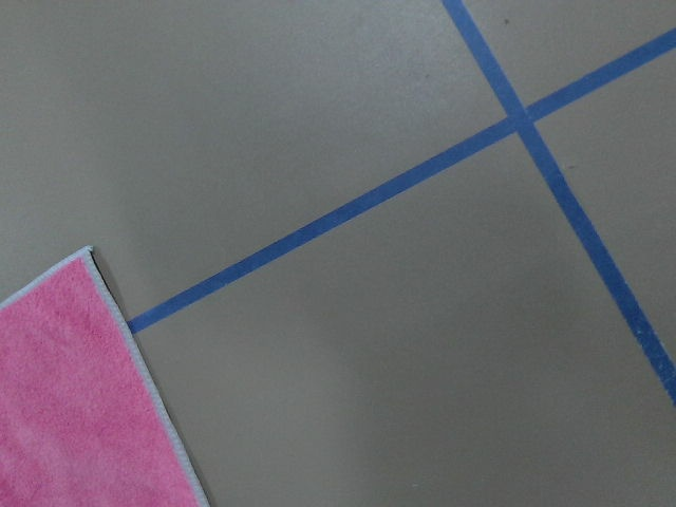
The range from the camera to point (577, 294) is 273 mm.
The camera is separated from point (275, 23) by 330 mm.
Of point (158, 325) and point (511, 351), the shallower in depth is point (511, 351).
Point (275, 23) and point (334, 385) are 242 mm apart.
The image puts point (644, 344) at a depth of 264 mm.
The 3D distance between point (511, 351) and point (644, 344) comes to 69 mm.
Along the camera's viewing axis, point (59, 77) is 369 mm out.
As the crow flies, point (158, 325) to point (577, 294) is 265 mm.
